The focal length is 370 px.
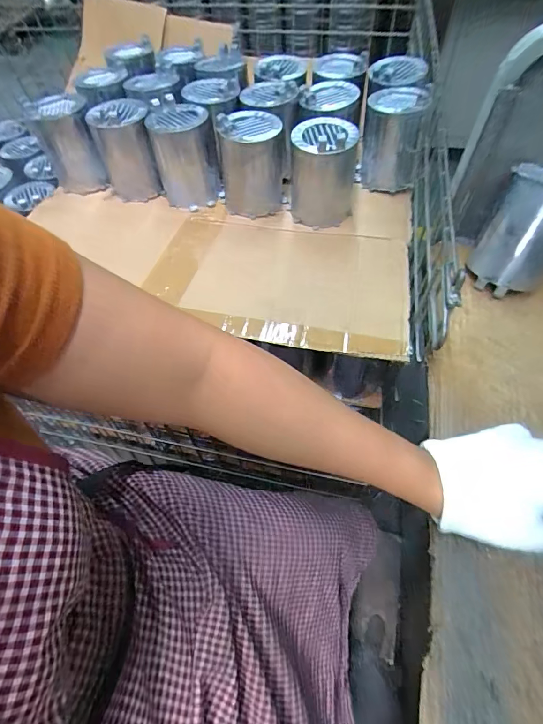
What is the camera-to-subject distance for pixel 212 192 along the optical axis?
60.8cm

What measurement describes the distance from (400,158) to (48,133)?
0.529m

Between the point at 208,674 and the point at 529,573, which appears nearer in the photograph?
the point at 529,573

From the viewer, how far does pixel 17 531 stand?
0.626 feet

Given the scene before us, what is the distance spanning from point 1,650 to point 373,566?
0.897 meters

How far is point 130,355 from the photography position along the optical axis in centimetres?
24.2

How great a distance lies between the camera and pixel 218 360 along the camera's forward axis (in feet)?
0.873

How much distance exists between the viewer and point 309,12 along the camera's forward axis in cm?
100.9

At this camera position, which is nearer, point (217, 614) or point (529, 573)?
point (529, 573)

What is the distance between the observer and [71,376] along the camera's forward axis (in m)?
0.229

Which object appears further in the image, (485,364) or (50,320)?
(485,364)

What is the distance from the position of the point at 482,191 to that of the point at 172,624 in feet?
1.914

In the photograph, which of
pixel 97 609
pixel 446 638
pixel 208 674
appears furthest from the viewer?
pixel 208 674

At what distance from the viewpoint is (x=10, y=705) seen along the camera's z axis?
180 mm

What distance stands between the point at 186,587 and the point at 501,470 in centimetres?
32.3

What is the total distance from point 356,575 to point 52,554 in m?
0.533

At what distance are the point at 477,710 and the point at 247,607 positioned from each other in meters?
0.238

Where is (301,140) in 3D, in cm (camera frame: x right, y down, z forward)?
(3.9, -28.9, 49.0)

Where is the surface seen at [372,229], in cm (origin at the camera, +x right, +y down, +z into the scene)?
(14.8, -19.4, 54.9)

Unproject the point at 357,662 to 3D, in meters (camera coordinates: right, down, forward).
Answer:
(0.186, 0.653, 0.815)

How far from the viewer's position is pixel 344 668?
581 millimetres

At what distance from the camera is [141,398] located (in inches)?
10.05

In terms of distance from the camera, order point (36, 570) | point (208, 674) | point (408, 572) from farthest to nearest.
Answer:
point (408, 572) > point (208, 674) > point (36, 570)
